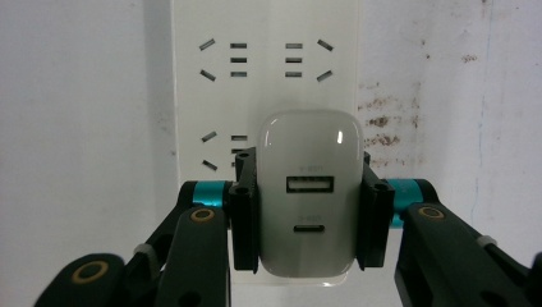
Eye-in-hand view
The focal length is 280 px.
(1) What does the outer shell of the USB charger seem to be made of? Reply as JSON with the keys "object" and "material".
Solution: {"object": "USB charger", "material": "plastic"}
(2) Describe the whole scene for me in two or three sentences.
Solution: A black gripper with teal bands holds a glossy white USB charger between its two jaws. Behind the charger is a long white power strip with several slotted outlets. The strip is against a pale surface that has brown marks on its right side.
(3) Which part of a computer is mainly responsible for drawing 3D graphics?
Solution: The graphics card (GPU)
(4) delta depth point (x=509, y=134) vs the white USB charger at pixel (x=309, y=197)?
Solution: Roughly 3.0 inches
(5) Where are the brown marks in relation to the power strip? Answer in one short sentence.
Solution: The brown marks are on the pale surface, to the right of the power strip.
